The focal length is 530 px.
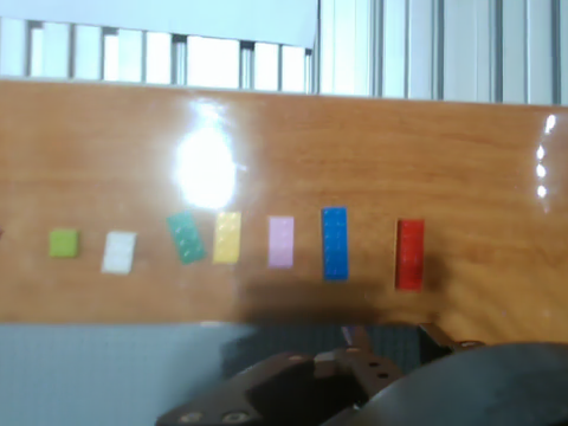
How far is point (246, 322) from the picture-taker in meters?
0.357

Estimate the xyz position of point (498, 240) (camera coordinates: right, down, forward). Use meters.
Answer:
(0.154, 0.020, 0.380)

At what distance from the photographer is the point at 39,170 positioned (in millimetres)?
347

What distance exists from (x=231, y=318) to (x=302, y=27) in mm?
205

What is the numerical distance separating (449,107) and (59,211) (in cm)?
27.3

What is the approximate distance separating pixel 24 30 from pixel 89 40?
4.0cm

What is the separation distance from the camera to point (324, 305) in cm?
36.3

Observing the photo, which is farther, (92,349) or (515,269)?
(515,269)

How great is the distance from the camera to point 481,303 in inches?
14.80

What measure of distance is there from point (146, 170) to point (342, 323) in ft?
0.546

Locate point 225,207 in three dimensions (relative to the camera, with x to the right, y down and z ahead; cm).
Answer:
(-3.9, -0.4, 35.9)

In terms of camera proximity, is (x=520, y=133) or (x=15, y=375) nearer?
(x=15, y=375)

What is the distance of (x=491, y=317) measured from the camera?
37.6 cm

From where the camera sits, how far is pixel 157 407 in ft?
1.133

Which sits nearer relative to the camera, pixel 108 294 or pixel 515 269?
pixel 108 294

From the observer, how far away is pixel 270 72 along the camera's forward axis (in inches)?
14.56

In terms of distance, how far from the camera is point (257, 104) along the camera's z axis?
365 millimetres

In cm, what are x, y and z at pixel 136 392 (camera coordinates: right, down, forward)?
(-9.4, 11.4, 34.4)

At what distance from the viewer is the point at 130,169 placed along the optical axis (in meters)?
0.353

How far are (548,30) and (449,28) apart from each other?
0.077 meters

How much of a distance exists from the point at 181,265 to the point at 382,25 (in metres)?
0.219
